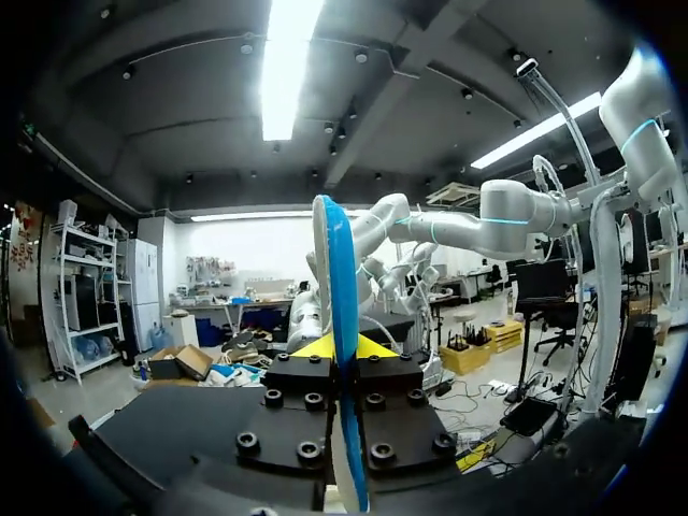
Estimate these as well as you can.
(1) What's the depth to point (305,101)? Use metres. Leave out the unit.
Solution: 2.5
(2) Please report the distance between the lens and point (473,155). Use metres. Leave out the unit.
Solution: 4.0
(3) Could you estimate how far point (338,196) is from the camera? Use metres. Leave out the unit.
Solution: 4.8
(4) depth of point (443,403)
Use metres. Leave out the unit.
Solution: 1.4
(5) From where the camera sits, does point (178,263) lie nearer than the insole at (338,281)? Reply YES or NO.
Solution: NO.
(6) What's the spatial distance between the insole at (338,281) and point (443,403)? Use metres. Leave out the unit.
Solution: 1.9
